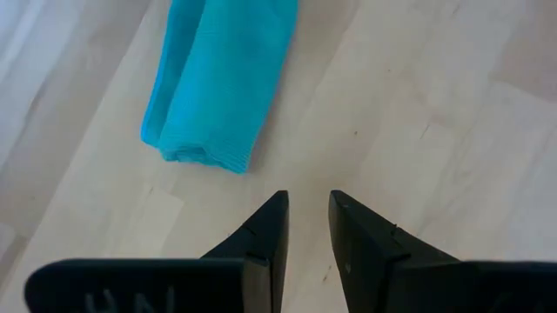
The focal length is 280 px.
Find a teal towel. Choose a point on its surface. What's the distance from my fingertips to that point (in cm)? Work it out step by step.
Where the fingertips would meet: pixel (307, 208), depth ~ 11.0 cm
Teal towel: pixel (227, 38), depth ~ 17.3 cm
Ahead = object depth - fingertip depth = 17.3 - 11.0 = 6.3 cm
Right of the fingertips ~ -4.3 cm
Down from the fingertips ~ -9.3 cm
Distance = sqrt(ahead**2 + right**2 + down**2) = sqrt(6.3**2 + (-4.3)**2 + (-9.3)**2) = 12.0 cm
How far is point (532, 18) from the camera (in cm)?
17.7
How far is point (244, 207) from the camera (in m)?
0.19
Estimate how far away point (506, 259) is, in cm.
17.0
